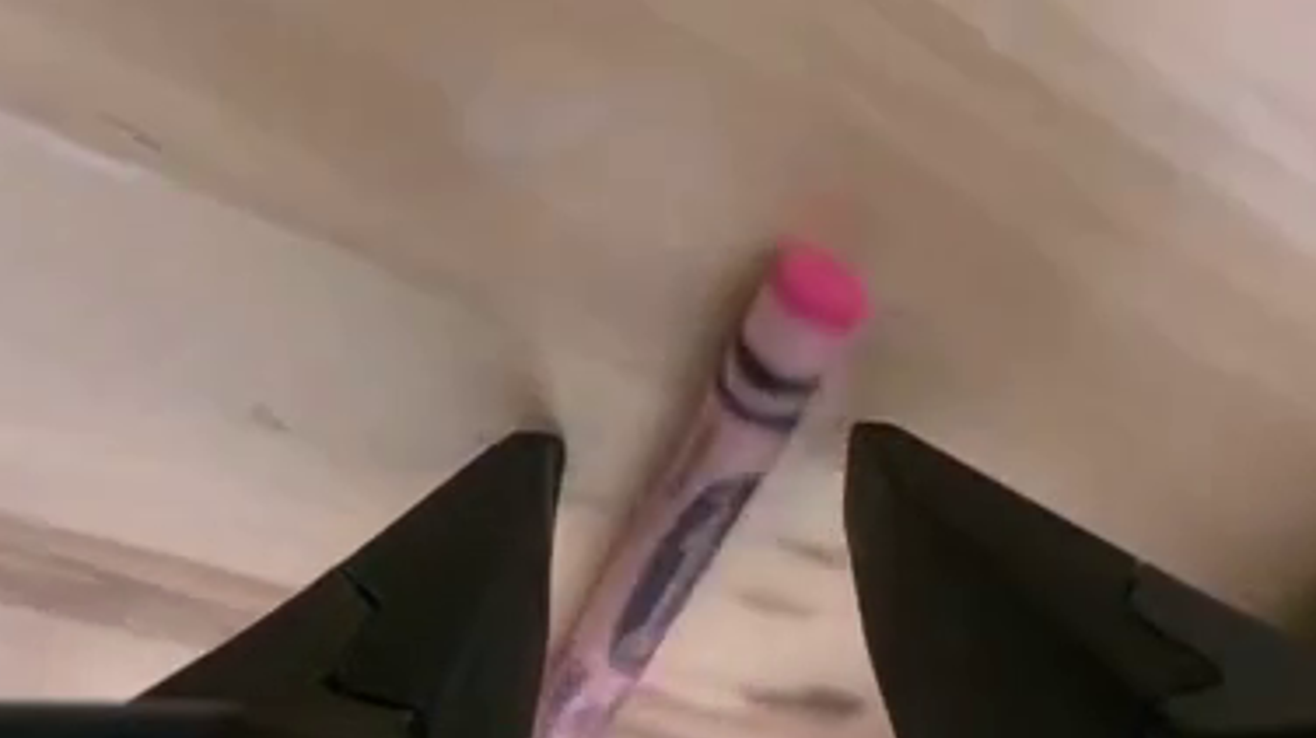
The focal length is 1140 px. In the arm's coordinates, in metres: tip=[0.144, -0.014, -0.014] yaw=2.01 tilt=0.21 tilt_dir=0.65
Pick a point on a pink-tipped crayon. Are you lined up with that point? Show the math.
Pink-tipped crayon: at (806, 309)
Going straight down, the gripper lands at: (712, 464)
Offset right in the image ≈ 0.006 m
Offset up in the image ≈ 0.020 m
Image right, in the arm's axes = (cos(yaw), sin(yaw)) = (cos(2.01), sin(2.01)) = (-0.425, 0.905)
Image up, in the arm's axes = (-sin(yaw), cos(yaw)) = (-0.905, -0.425)
Move = offset right × image right + offset up × image up = 0.006 × (-0.425, 0.905) + 0.020 × (-0.905, -0.425) = (-0.021, -0.003) m
New position = tip + move = (0.144, -0.014) + (-0.021, -0.003) = (0.123, -0.017) m
Length of the move = √((-0.021)² + (-0.003)²) = 0.021 m
Lined up (within 0.02 m)? 0.021 ≥ 0.02, so no
